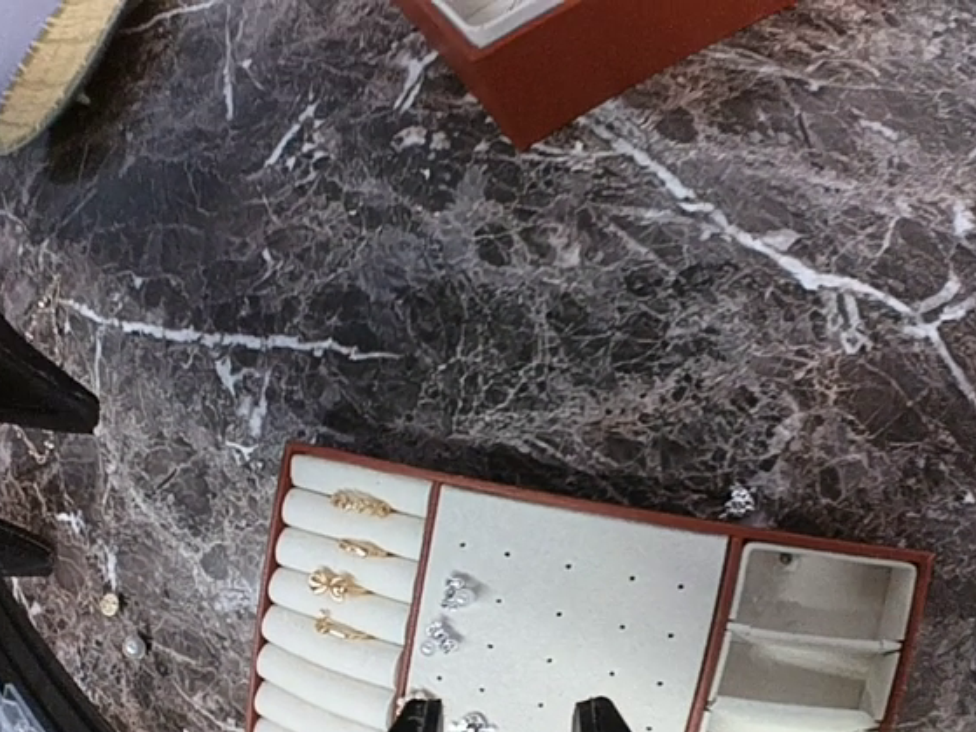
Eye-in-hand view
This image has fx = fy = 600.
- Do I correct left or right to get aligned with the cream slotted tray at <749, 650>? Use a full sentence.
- Relative to the end effector, the cream slotted tray at <749, 650> falls on the right.
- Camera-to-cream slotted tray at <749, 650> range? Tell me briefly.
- The depth of the cream slotted tray at <749, 650> is 166mm.
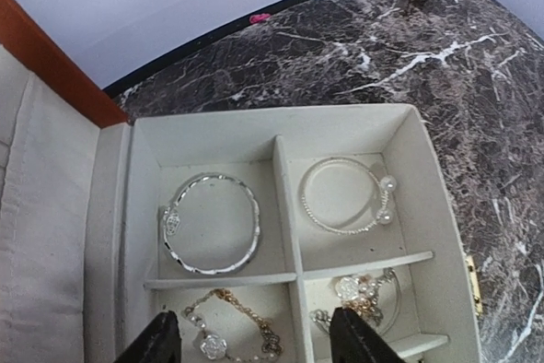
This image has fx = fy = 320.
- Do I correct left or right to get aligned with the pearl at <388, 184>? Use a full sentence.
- Relative to the end effector, the pearl at <388, 184> falls on the right.
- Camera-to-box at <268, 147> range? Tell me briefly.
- The depth of the box is 202mm.
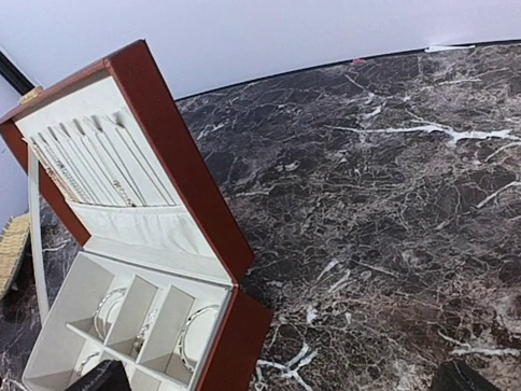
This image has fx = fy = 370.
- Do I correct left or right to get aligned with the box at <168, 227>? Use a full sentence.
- Relative to the end effector, the box falls on the left.
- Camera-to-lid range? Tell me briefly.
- The depth of the lid is 267mm.
